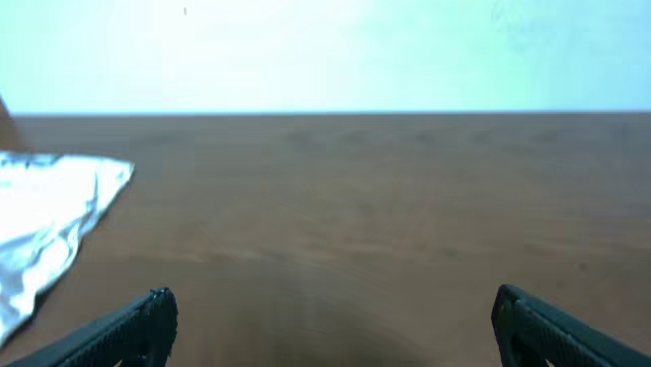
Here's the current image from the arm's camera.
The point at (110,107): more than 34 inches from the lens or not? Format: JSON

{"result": false}

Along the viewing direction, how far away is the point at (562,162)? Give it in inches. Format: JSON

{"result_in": 19.7}

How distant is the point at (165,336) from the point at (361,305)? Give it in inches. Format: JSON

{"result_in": 8.1}

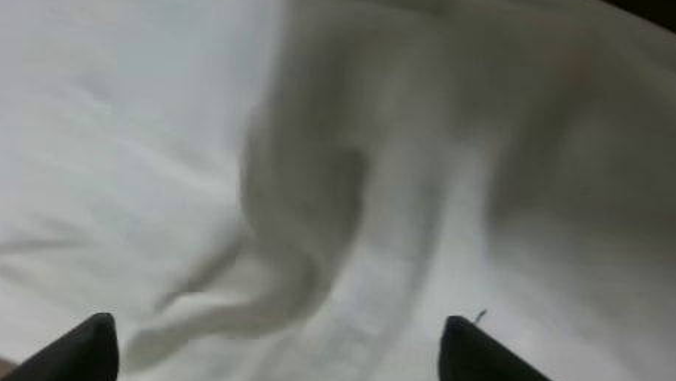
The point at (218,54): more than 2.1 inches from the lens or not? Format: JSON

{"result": true}

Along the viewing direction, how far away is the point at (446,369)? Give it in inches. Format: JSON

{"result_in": 3.8}

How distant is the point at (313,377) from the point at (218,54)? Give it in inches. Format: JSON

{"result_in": 4.2}

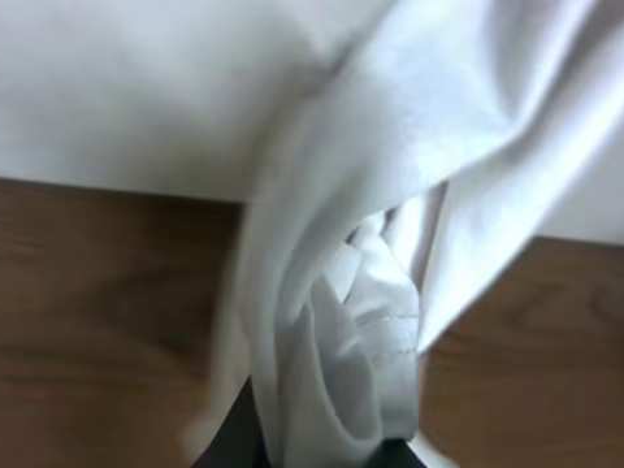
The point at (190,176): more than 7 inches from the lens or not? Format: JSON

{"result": true}

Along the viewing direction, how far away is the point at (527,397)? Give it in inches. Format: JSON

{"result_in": 17.1}

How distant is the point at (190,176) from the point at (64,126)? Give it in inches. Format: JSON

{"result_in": 4.1}

